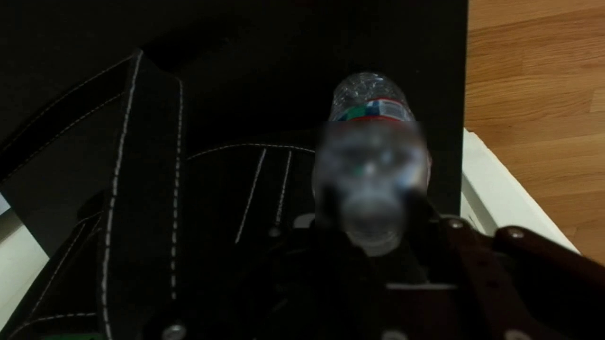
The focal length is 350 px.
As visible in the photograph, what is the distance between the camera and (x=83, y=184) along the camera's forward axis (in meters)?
0.42

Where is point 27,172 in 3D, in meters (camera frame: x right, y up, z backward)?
(-0.325, -0.003, -0.414)

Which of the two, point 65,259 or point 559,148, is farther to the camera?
point 559,148

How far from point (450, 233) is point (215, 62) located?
0.28 metres

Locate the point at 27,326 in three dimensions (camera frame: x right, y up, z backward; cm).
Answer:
(-15.2, -8.6, -19.2)

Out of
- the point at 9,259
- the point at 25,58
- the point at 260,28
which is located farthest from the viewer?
the point at 9,259

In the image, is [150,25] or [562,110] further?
[562,110]

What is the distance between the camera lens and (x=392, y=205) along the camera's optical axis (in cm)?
15.6

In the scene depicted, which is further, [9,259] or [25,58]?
[9,259]

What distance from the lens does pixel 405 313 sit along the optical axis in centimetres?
8.4

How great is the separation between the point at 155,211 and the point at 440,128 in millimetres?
294

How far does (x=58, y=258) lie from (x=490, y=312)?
1.378 feet

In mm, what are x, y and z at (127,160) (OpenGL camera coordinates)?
(-74, 4, -148)

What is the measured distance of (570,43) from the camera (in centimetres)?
69.7

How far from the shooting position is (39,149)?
1.007 ft

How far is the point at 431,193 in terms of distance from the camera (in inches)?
15.54

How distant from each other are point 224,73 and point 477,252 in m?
0.30

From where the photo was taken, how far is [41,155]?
0.40 metres

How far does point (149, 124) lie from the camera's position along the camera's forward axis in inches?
6.70

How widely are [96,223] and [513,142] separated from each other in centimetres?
86.2

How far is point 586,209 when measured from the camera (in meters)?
0.92

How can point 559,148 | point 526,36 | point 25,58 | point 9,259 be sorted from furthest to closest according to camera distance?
1. point 559,148
2. point 9,259
3. point 526,36
4. point 25,58

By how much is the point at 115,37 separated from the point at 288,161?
202 mm
